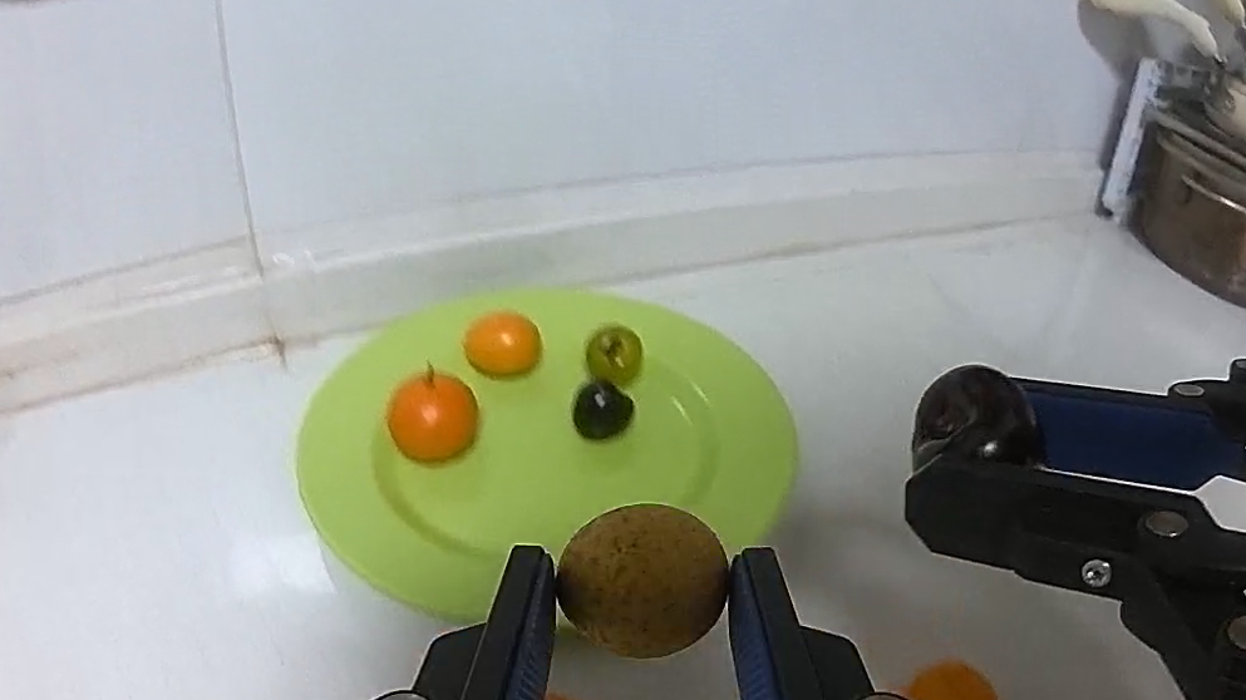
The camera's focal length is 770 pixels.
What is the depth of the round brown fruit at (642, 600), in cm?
12.6
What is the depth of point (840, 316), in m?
0.455
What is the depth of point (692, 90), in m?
0.435
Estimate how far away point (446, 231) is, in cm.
42.1
